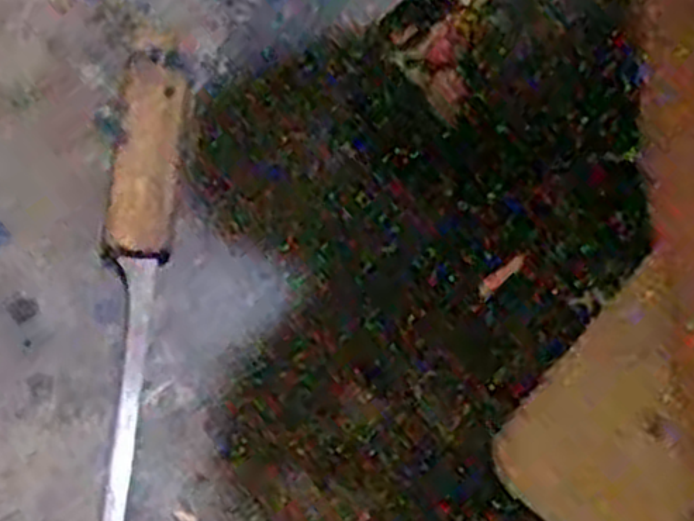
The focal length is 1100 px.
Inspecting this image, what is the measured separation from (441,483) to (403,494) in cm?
1.9

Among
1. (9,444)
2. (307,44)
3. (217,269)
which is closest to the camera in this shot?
(9,444)

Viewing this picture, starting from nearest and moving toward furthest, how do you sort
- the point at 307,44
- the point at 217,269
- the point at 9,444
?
the point at 9,444
the point at 217,269
the point at 307,44

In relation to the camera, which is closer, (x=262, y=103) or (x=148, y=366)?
(x=148, y=366)

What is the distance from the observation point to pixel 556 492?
20.25 inches

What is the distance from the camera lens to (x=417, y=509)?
51.8 centimetres

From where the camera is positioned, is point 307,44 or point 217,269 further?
point 307,44

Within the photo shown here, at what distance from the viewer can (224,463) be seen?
518mm

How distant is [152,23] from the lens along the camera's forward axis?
0.618m

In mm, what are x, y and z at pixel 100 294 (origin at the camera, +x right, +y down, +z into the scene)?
(-122, 17, 537)

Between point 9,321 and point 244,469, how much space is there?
0.136m

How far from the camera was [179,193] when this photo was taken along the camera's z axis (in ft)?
1.844

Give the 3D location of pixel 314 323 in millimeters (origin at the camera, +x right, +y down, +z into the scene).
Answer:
(-17, 32, 558)

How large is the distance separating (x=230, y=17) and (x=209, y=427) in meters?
0.245

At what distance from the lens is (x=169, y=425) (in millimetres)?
521

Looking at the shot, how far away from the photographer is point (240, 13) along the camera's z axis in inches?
24.99

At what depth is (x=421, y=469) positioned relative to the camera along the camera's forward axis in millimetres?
528

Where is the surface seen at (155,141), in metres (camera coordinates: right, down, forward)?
(-0.100, -0.062, 0.572)

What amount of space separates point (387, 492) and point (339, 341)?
0.079 metres

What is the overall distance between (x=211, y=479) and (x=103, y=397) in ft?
0.216

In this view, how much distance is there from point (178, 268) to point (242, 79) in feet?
0.382

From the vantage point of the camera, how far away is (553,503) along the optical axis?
51.3 cm

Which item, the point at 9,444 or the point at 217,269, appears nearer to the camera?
the point at 9,444
